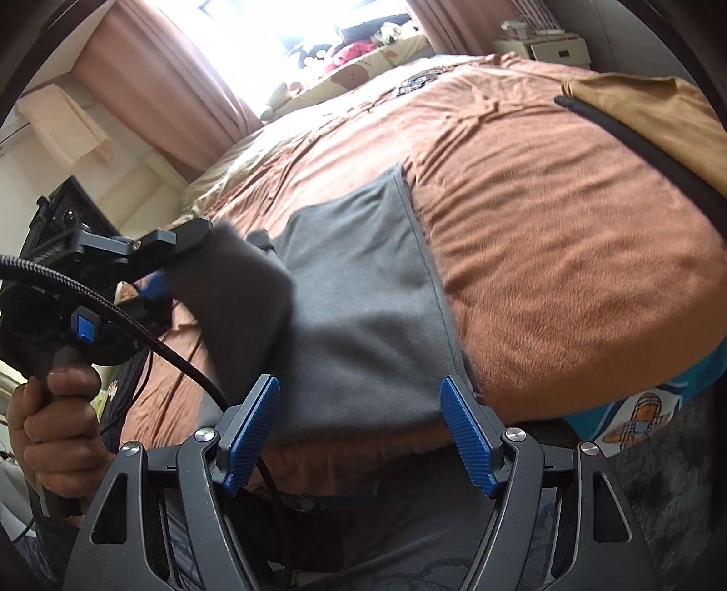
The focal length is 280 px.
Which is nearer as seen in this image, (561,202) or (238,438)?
(238,438)

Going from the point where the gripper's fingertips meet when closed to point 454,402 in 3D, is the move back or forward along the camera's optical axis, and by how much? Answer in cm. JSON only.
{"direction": "back", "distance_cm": 3.0}

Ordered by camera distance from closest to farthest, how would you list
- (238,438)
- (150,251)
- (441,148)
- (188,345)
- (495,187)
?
(238,438)
(150,251)
(495,187)
(441,148)
(188,345)

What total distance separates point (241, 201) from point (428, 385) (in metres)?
0.831

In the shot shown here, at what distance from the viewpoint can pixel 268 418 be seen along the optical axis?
102mm

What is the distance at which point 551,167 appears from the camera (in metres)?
0.211

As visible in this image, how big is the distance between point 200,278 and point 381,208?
20.7 cm

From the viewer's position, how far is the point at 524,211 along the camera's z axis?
0.208m

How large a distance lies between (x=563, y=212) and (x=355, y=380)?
21.2 cm

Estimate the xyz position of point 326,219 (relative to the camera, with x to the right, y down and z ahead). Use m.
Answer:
(-0.041, -0.107, 0.344)

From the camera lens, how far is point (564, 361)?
135 mm

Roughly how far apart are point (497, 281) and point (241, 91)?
2.151 meters

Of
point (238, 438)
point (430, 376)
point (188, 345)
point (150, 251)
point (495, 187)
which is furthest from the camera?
point (188, 345)

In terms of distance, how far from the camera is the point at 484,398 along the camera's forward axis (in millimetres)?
155

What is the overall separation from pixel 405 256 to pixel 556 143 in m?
0.229

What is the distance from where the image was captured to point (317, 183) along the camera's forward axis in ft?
1.778

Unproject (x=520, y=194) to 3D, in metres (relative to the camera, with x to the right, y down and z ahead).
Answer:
(0.147, -0.102, 0.219)

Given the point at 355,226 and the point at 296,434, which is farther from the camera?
the point at 355,226

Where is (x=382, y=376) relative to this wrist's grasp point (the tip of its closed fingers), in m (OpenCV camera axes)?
(0.013, 0.009, 0.051)

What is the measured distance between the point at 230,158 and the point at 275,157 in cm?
67.8

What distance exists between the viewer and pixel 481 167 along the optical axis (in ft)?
0.883

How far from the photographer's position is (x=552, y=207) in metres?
0.191

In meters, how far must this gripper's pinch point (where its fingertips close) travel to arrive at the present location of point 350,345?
0.075

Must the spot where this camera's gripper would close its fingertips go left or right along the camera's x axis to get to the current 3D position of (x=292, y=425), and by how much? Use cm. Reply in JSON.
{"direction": "left", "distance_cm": 4.8}

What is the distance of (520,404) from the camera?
145mm

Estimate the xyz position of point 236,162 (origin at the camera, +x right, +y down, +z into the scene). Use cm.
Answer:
(-54.8, -63.1, 106.7)

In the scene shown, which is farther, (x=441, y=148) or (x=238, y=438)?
(x=441, y=148)
